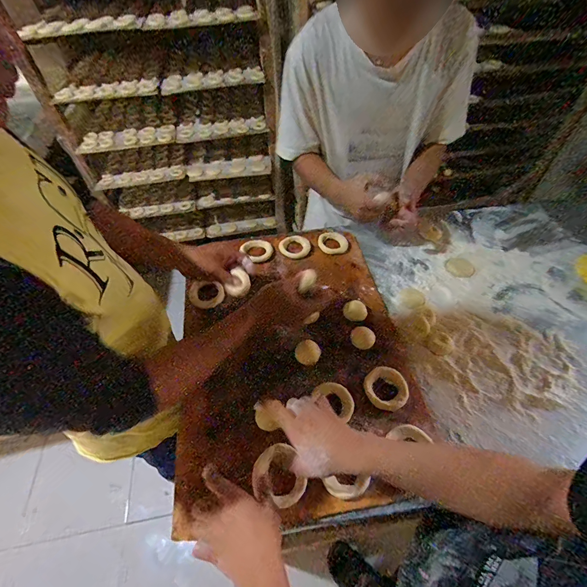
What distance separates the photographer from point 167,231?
1.827 meters

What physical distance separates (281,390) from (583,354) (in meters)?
0.578

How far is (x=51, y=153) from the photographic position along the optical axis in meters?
1.405

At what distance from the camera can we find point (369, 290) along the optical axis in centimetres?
71.2

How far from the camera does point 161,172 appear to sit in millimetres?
1569

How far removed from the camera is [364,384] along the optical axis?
0.572m

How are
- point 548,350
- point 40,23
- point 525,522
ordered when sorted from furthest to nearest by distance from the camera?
point 40,23, point 548,350, point 525,522

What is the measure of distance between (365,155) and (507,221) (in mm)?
443

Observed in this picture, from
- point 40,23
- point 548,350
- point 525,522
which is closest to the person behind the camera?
point 525,522

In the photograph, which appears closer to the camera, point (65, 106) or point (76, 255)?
point (76, 255)

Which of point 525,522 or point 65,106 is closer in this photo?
point 525,522

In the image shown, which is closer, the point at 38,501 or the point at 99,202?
the point at 38,501

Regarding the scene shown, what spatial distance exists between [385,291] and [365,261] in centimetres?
9.8

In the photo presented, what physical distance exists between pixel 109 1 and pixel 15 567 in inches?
84.02

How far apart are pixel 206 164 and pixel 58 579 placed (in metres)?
1.849

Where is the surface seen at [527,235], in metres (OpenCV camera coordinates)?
(0.637, -0.158, 0.868)

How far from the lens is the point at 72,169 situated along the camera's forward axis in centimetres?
148.7

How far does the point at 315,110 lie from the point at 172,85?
884 millimetres

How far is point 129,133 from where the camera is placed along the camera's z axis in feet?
4.830

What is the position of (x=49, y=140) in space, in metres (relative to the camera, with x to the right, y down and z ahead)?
(-1.045, -0.654, 1.365)

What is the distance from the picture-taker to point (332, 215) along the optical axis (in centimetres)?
90.5

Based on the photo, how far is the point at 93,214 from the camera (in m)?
1.663

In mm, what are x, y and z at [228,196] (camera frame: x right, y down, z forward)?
(-353, -525, 1724)
